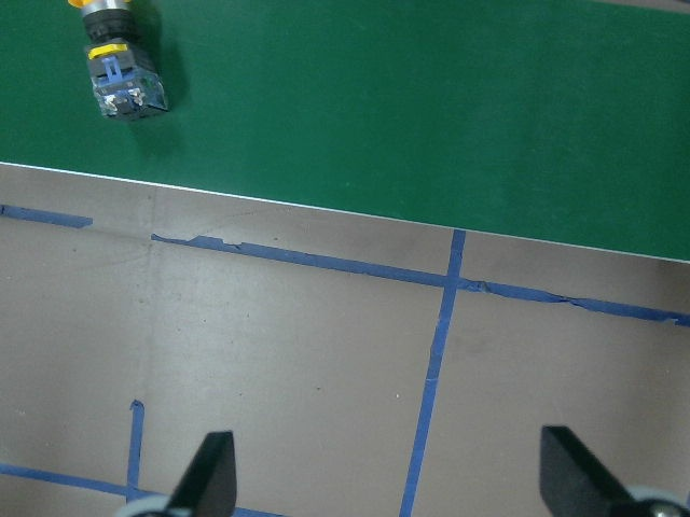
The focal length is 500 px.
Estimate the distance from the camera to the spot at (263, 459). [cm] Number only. 44.7
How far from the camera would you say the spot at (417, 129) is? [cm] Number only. 32.1
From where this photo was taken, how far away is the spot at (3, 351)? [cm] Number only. 44.1
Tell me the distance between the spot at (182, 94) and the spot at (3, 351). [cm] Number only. 29.7
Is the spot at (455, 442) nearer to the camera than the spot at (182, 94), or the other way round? spot at (182, 94)
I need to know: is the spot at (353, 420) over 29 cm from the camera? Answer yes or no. yes
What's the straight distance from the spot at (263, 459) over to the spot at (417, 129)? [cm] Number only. 31.4
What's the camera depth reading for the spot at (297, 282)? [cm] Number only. 41.8
